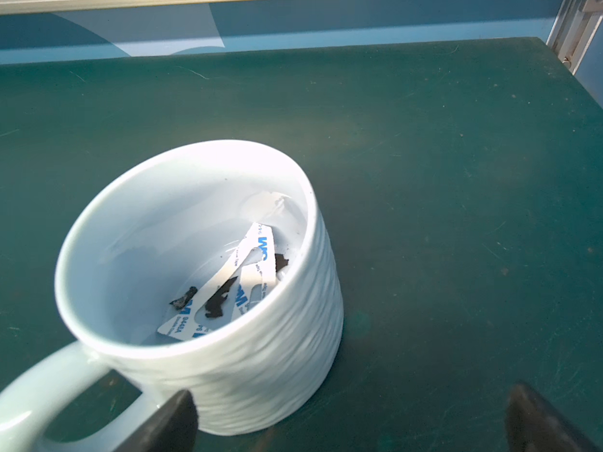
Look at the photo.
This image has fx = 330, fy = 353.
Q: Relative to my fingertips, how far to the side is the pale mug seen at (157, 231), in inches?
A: 3.3 inches left
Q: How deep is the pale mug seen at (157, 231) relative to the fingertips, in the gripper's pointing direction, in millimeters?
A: About 73 millimeters
